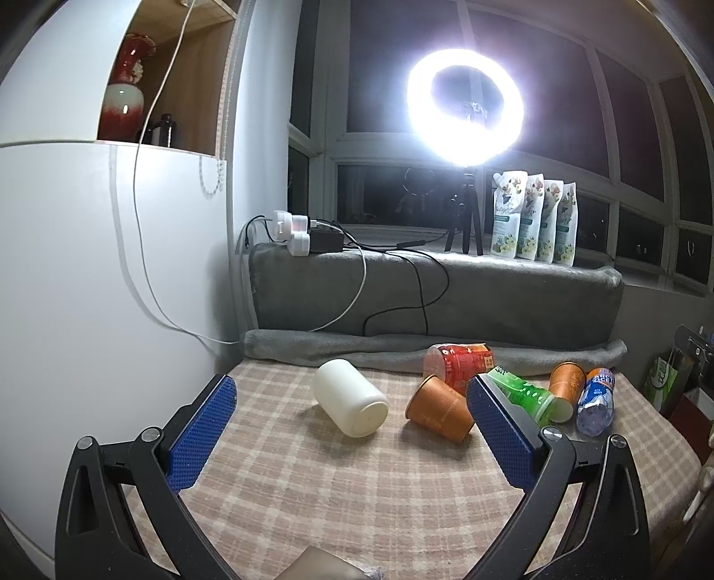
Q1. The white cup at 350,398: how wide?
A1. ~67 mm

